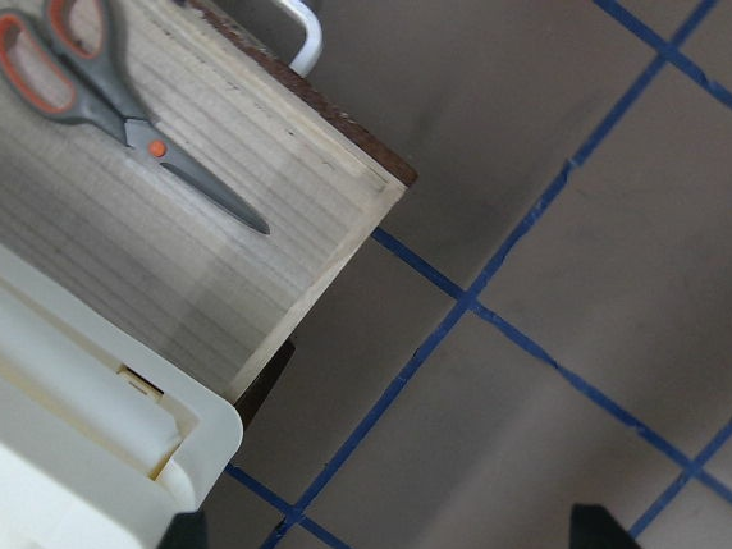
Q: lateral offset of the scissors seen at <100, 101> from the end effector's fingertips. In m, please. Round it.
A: 0.15 metres to the left
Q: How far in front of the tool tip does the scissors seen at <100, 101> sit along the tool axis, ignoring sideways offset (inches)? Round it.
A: approximately 8 inches
